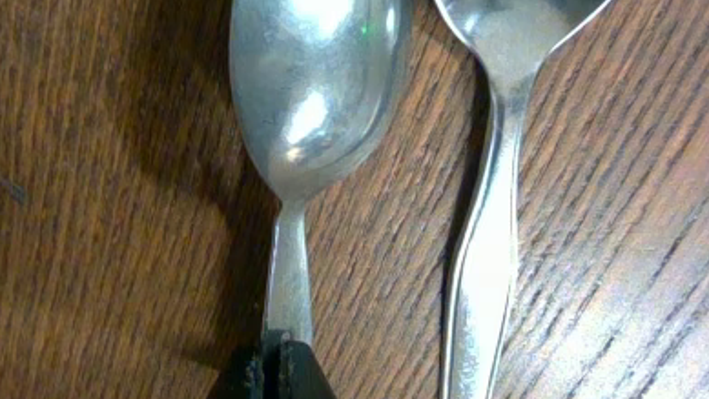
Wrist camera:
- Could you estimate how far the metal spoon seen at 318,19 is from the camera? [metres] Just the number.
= 0.072
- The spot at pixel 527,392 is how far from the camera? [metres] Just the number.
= 0.110
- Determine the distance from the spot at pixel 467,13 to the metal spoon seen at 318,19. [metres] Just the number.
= 0.019
